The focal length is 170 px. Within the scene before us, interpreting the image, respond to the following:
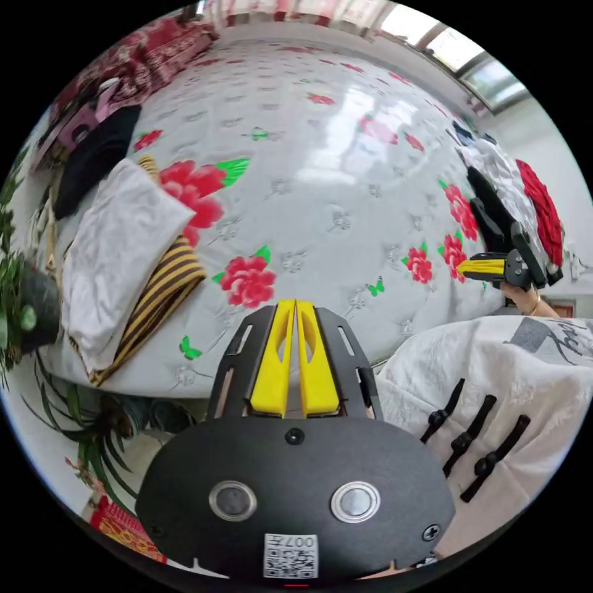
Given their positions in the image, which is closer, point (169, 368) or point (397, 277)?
point (169, 368)

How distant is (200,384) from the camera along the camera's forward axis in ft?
0.65

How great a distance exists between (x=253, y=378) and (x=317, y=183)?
11.06 inches

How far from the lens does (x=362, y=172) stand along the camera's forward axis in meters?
0.25

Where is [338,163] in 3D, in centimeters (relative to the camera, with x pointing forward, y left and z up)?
(24.6, -7.3, 24.5)

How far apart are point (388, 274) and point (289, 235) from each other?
0.16 m

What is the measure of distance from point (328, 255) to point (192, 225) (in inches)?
7.80

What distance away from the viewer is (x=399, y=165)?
10.74 inches

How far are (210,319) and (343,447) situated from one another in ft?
0.68

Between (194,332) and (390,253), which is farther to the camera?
(390,253)

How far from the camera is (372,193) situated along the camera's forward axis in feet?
0.84

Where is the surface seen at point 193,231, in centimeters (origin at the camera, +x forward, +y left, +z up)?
(20.5, 14.6, 9.6)

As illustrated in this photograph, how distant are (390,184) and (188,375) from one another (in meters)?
0.47

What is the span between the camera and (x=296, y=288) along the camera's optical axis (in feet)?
0.74

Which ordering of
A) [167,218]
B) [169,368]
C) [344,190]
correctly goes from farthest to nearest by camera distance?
[344,190]
[169,368]
[167,218]

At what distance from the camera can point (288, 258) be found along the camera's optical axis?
0.746 ft

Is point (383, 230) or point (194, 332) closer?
point (194, 332)

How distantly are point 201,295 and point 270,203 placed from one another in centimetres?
15.9

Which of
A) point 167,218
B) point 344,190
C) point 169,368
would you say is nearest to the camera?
point 167,218

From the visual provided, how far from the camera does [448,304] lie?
27.2cm

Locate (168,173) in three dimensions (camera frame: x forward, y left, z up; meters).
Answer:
(0.194, 0.217, 0.214)

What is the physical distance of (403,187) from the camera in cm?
27.0

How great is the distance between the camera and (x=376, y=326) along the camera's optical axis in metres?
0.24
